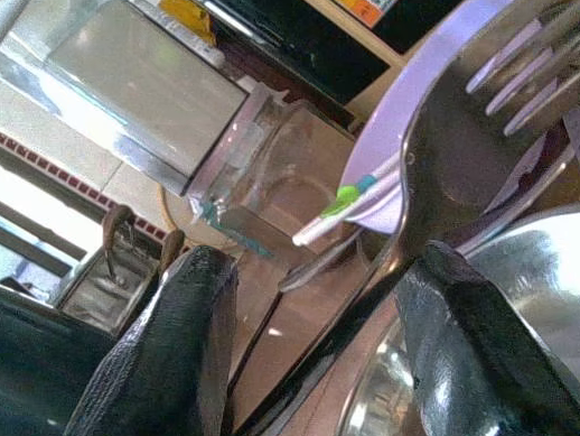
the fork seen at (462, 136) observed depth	10 cm
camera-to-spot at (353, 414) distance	20 cm
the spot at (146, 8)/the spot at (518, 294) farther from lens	the spot at (146, 8)
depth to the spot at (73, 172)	82 cm
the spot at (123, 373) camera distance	6 cm
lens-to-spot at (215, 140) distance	38 cm
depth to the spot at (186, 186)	40 cm
